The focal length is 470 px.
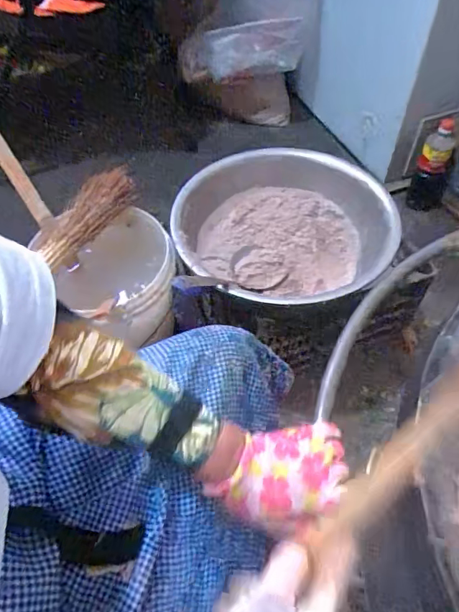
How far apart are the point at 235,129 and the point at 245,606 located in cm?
170.8

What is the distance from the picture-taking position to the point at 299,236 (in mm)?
960

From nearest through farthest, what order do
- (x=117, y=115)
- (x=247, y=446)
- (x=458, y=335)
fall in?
(x=247, y=446) → (x=458, y=335) → (x=117, y=115)

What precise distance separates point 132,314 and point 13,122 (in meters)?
1.339

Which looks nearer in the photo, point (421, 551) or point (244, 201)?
point (421, 551)

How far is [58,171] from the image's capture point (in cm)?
177.2

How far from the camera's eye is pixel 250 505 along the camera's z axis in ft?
1.435

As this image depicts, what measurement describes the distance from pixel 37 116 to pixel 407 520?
1.822 meters

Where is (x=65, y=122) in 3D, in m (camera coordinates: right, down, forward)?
(-0.616, -0.689, 1.779)

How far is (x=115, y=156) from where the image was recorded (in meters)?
1.880

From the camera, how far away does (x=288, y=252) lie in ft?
3.096

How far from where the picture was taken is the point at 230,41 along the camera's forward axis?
155.8cm

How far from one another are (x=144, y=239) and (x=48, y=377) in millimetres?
599

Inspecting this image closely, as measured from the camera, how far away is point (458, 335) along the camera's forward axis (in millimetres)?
518

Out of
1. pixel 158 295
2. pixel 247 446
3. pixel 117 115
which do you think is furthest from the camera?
pixel 117 115

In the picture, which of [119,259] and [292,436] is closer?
[292,436]

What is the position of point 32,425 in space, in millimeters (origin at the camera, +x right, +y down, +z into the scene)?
(-167, 102, 398)

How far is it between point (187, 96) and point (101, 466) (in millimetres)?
1589

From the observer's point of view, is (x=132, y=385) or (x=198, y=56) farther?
(x=198, y=56)

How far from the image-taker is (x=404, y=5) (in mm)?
1303

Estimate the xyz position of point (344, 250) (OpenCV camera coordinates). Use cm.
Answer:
(24.0, -11.4, 98.8)

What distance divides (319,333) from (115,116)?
1288 mm

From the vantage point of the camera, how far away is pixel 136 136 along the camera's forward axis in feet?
6.043
